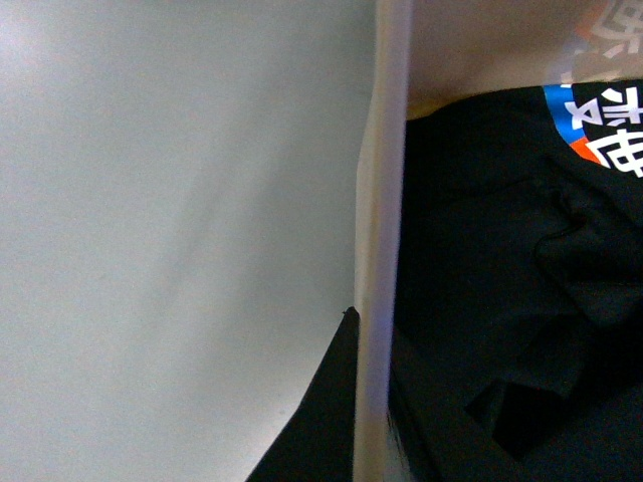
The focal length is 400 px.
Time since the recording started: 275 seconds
The point at (x=172, y=222) is how far from the camera? Tell me briefly. -> Close to 34.1 cm.
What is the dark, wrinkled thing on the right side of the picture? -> Black fabric, possibly a garment
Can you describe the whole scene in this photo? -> A pale, blurry edge runs down the middle of the photo, with a smooth, plain grey surface to its left. To its right is dark, wrinkled fabric with a blue, white and orange printed design near the top corner. Two dark pointed shapes, probably the gripper's fingers, reach in from the bottom.
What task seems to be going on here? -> Possibly handling a piece of black fabric
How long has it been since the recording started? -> 275 seconds
